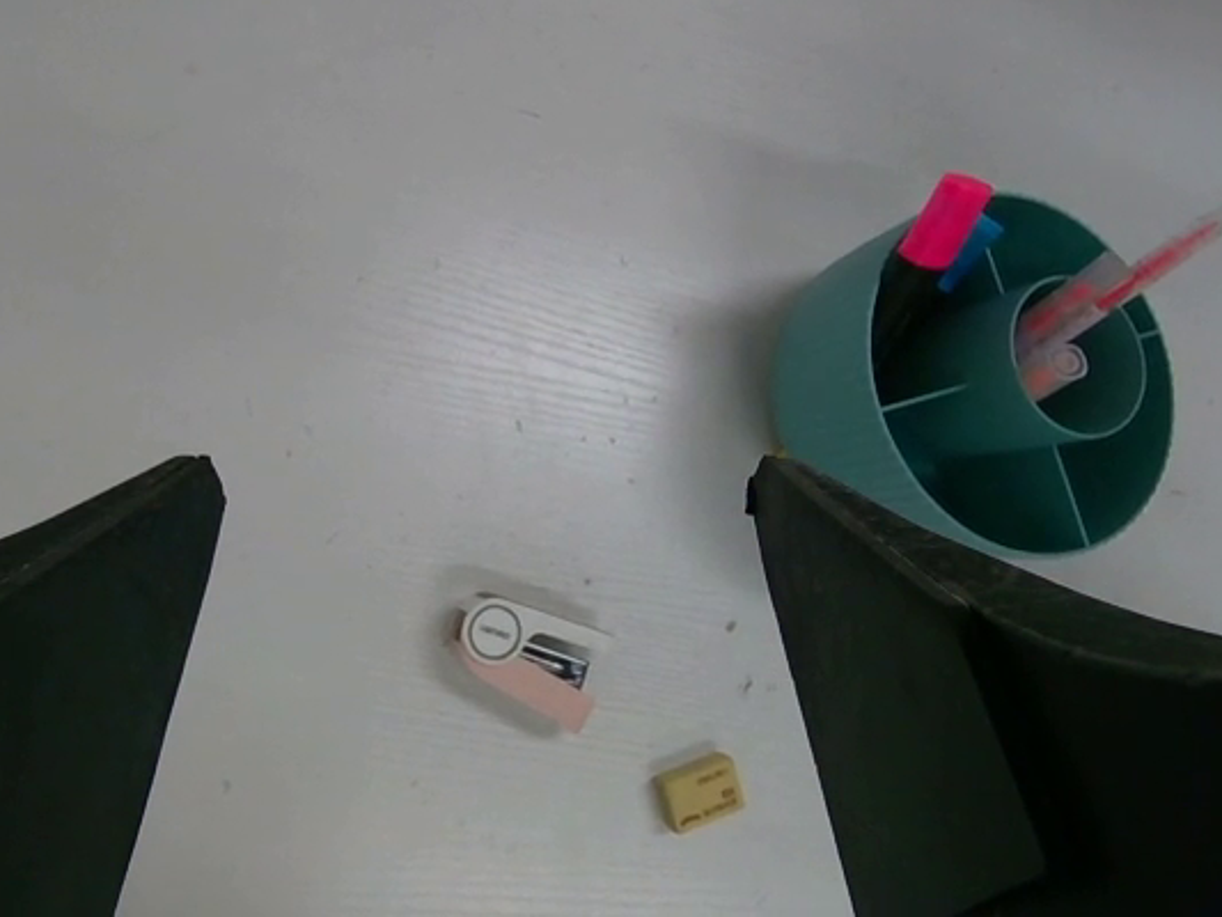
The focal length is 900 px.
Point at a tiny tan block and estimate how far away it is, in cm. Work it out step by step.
Pixel: (700, 794)
Edge pixels: (661, 806), (736, 776)
Span in the image = sqrt((736 - 661)^2 + (806 - 776)^2) = 81 px
Actual span ≈ 3.5 cm
Depth = focal length * actual span / span in the image = 900 * 3.5 / 81 = 38.9 cm
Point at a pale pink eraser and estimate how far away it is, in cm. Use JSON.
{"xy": [528, 656], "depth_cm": 35.3}
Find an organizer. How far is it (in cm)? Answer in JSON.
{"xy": [835, 390], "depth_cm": 34.7}
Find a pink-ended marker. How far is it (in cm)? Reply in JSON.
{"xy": [945, 225], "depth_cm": 32.7}
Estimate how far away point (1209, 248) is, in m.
0.517
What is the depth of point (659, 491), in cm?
40.2
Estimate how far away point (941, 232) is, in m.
0.328
